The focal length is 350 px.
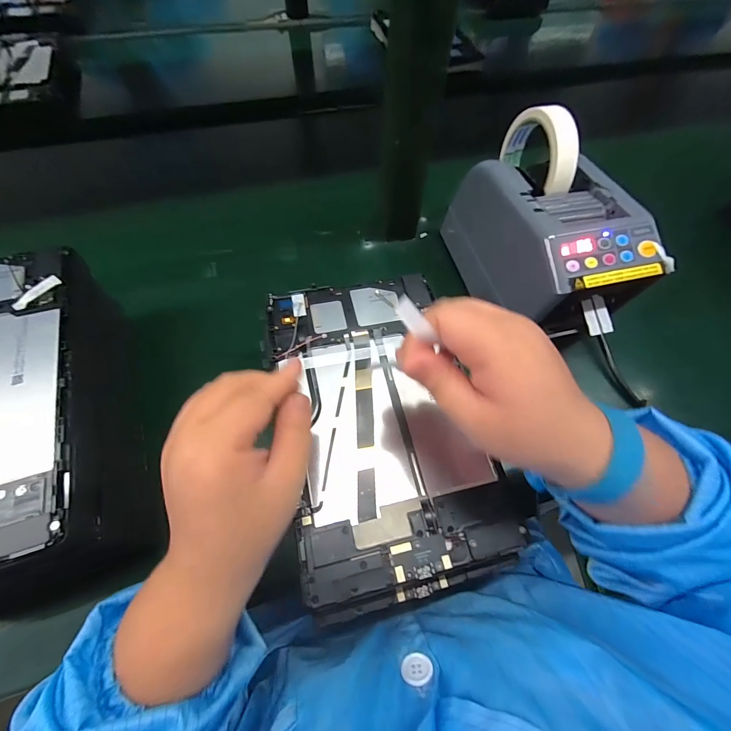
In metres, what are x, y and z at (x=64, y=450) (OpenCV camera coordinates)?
(-0.186, 0.053, 0.221)

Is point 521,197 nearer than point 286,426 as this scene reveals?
No

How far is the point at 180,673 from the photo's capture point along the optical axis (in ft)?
0.574

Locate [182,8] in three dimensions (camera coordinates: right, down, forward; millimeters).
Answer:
(-486, -951, 973)

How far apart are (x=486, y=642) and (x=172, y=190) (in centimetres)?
67.6

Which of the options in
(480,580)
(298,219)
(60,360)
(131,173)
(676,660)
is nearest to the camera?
(676,660)

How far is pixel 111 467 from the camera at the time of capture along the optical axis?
0.824ft

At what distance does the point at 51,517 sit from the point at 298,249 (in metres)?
0.355

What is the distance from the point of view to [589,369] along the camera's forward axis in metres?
0.388

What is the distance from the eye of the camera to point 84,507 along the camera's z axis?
219 mm

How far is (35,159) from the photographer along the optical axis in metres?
0.482

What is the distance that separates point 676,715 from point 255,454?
0.227 m

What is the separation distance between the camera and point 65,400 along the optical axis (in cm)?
23.7

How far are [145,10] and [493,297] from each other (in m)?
1.244

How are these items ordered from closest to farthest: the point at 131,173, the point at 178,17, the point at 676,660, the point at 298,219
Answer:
the point at 676,660
the point at 298,219
the point at 131,173
the point at 178,17

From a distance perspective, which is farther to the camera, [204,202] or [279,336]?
[204,202]

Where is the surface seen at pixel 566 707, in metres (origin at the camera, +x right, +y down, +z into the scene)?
(0.099, 0.167, 0.162)

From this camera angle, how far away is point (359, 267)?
1.421 feet

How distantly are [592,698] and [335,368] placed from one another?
9.51 inches

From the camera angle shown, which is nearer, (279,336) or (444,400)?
(444,400)

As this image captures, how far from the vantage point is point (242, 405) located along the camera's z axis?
17.8cm

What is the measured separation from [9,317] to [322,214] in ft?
1.100

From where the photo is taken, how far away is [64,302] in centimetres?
27.4
